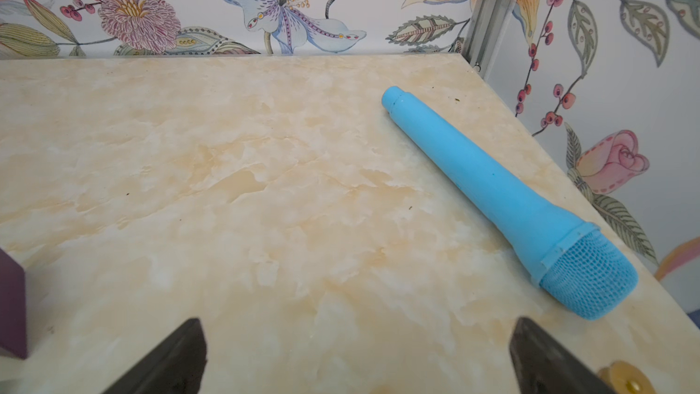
### How much more forward travel do the fingers need to be level with the small gold disc? (Unit: millimeters) Number only.
36

### What left/right and up/down correction puts the small gold disc dead ahead of the jaws? (Unit: millimeters) Number only. Use signs: + is left and up.
[-142, -83]

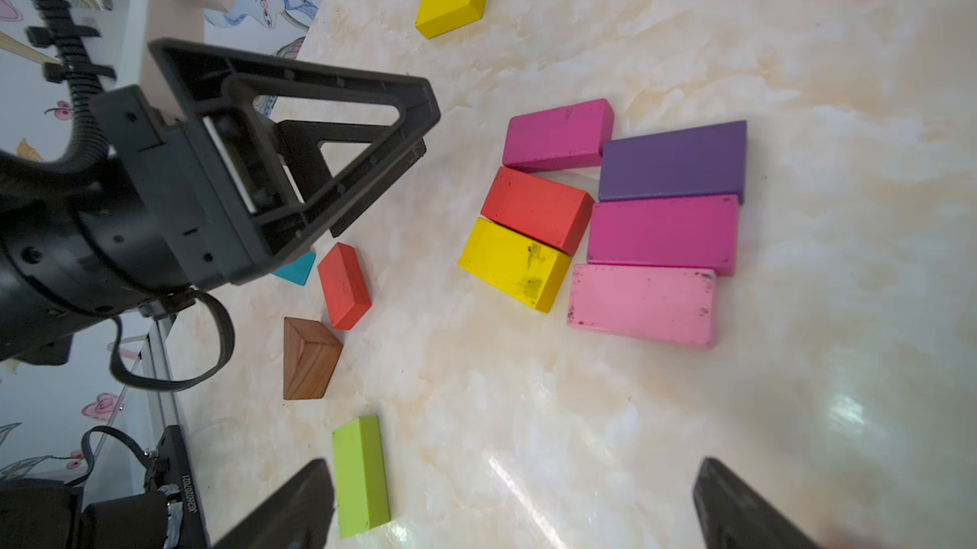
### How much more forward travel do the fingers need to be level with the brown wooden triangle? (Unit: millimeters) Number only.
151

### What left/right and up/down correction puts the skewed magenta brick @ <558, 133> dead ahead of the jaws? (Unit: millimeters) Number only. Count left and up as positive.
[-23, 60]

